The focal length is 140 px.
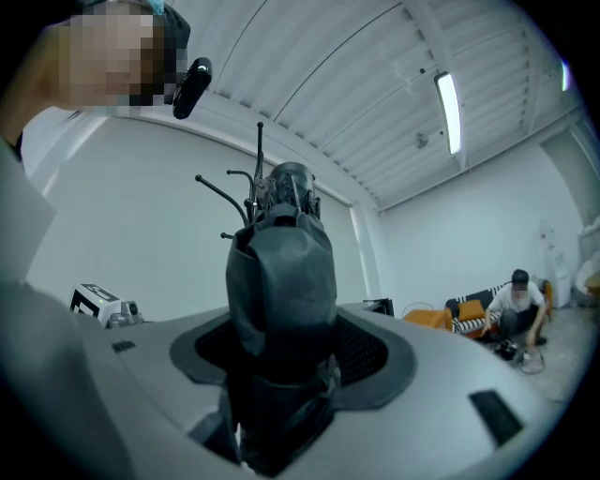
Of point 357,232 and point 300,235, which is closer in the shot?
point 300,235

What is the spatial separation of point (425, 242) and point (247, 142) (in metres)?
3.180

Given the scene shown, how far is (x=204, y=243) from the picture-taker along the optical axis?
865 millimetres

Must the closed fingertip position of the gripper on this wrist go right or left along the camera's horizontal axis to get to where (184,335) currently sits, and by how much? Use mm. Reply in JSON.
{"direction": "left", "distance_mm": 49}

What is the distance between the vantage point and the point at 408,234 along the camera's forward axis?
7.652ft

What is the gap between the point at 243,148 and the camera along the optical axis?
1266mm

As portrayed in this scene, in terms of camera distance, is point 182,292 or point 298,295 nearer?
point 298,295

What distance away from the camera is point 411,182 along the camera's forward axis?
2203 millimetres

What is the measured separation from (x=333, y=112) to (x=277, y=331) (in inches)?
75.33

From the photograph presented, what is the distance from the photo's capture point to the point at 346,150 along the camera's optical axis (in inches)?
67.23

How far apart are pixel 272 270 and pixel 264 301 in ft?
0.055

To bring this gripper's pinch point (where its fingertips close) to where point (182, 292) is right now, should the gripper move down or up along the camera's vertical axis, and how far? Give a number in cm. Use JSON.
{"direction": "down", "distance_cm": 25.2}

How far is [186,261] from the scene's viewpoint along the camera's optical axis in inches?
29.78

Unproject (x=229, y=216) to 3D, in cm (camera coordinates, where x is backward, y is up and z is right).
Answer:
(-103.4, 19.1, -50.4)

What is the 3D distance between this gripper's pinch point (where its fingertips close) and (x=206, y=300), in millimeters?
906

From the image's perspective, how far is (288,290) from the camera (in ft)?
0.232

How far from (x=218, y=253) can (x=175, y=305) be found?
1.399 ft

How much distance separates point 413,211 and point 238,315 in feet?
10.940

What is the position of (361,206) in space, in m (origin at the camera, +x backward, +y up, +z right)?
(-2.258, 0.581, 1.141)

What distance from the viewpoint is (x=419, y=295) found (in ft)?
6.461

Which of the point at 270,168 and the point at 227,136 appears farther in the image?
the point at 270,168

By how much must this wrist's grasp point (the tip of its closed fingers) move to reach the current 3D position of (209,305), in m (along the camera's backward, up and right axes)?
(-0.657, -0.348, -0.521)

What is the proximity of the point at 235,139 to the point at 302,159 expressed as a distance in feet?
2.668

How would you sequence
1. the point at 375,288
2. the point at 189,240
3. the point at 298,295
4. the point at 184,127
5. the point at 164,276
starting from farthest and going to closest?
the point at 375,288, the point at 184,127, the point at 189,240, the point at 164,276, the point at 298,295

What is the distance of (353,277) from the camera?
5.943 ft

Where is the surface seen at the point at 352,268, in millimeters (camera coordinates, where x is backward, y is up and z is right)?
(-1852, -384, 804)

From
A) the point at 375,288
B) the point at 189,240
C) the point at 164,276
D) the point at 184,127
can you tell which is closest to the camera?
the point at 164,276
